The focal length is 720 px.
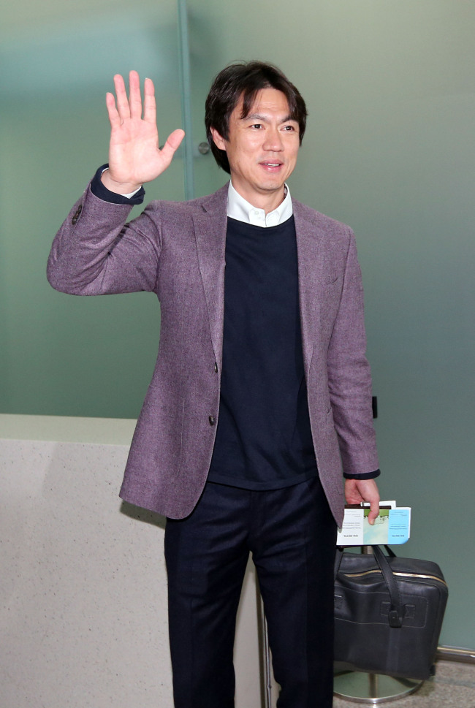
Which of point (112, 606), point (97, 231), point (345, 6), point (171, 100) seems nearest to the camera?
point (97, 231)

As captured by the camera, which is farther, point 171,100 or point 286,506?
point 171,100

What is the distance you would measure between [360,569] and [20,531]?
1.02 m

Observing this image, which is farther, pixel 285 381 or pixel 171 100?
pixel 171 100

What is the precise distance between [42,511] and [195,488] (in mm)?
683

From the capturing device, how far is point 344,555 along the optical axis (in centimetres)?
225

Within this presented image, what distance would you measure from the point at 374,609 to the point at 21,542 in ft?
3.46

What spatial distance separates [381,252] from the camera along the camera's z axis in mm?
2781

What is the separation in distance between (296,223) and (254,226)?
0.31ft

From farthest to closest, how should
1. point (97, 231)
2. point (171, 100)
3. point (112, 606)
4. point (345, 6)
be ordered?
point (171, 100) > point (345, 6) > point (112, 606) > point (97, 231)

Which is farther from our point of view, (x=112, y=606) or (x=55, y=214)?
(x=55, y=214)

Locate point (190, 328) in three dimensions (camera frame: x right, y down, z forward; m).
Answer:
(-0.10, -0.05, 1.45)

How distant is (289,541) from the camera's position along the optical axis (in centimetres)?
153

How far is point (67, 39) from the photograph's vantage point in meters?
3.47

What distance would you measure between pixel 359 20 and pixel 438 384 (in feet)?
4.69

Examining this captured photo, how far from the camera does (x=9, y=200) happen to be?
3.75m

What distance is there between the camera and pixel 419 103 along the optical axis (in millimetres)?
2676

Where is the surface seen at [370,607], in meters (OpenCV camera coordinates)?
(0.40, 0.76, 2.15)

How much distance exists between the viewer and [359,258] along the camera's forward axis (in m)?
2.84

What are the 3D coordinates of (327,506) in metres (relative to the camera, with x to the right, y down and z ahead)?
(0.20, 0.34, 1.59)

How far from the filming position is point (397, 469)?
9.36 feet

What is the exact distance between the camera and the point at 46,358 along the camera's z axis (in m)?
3.90

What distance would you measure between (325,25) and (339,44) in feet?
0.32
